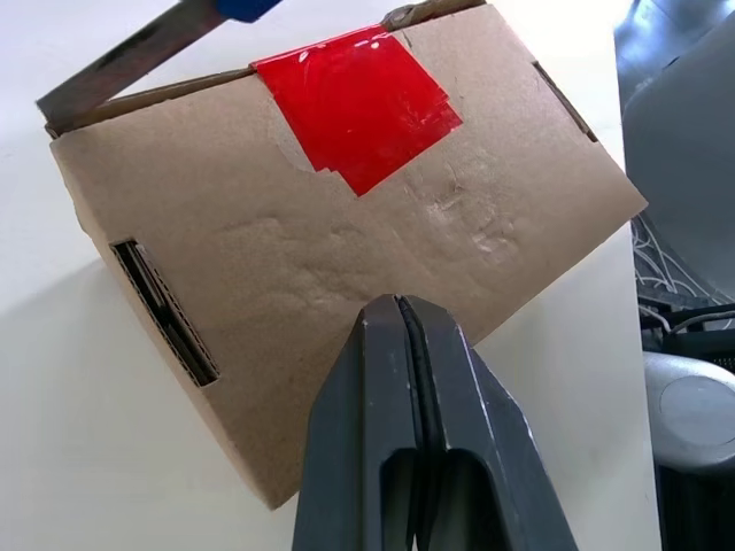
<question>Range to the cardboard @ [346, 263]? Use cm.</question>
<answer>Maybe 10.6 cm.</answer>
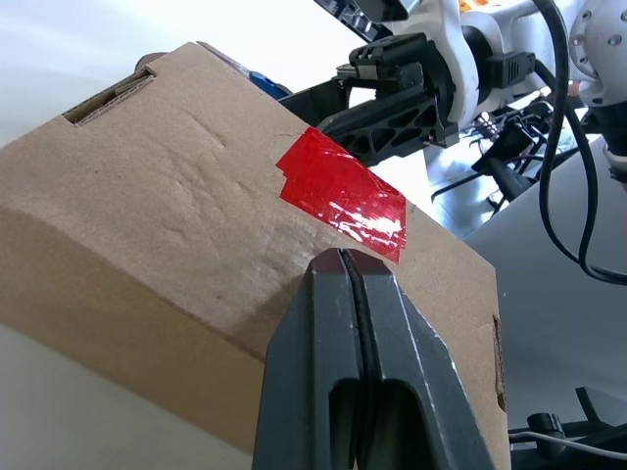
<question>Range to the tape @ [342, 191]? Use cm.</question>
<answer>Maybe 12.9 cm.</answer>
